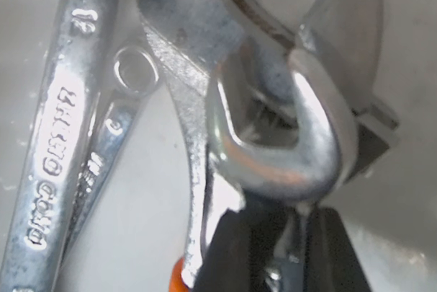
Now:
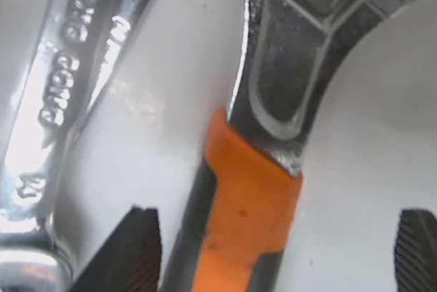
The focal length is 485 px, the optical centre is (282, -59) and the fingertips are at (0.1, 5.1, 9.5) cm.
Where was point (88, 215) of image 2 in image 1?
out of view
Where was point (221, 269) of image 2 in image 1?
out of view
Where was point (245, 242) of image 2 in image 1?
out of view
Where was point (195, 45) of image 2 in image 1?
[170, 178]
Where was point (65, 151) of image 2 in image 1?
[53, 267]
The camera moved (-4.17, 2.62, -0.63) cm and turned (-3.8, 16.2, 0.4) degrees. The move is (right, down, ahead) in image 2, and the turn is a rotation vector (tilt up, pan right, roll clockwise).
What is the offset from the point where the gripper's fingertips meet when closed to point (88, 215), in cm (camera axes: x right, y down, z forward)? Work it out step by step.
Match in image 1: out of view, so can't triangulate
Estimated depth ≈ 12.8 cm
Right of the camera ≈ -5.1 cm
Down from the camera ≈ 6.7 cm
From the fingertips = (right, down, depth) − fingertips = (-5.1, 6.7, 12.8) − (0.1, 5.1, 9.5) = (-5.2, 1.6, 3.3) cm
Would the fingertips close on that exact spot? no
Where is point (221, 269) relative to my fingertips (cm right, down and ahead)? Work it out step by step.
Match in image 1: out of view, so can't triangulate
Estimated depth ≈ 10.9 cm
Right of the camera ≈ -1.4 cm
Down from the camera ≈ 6.8 cm
From the fingertips = (right, down, depth) − fingertips = (-1.4, 6.8, 10.9) − (0.1, 5.1, 9.5) = (-1.5, 1.7, 1.4) cm
Would the fingertips close on that exact spot? no
